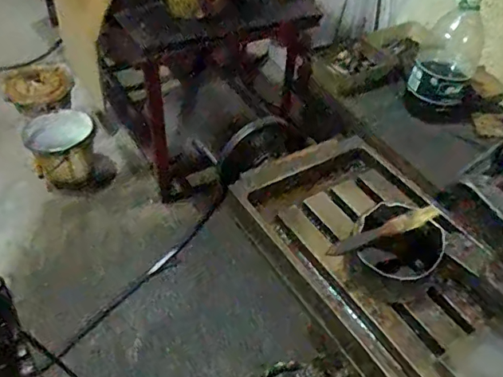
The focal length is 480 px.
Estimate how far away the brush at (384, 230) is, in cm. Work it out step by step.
Opposite edges: (325, 253), (439, 210)
Actual span across the view ≈ 14.0 cm
Span in pixels = √((439 - 325)² + (253 - 210)²) = 122 px
Distance = focal length · actual span / span in pixels = 480 · 14.0 / 122 = 55.1 cm
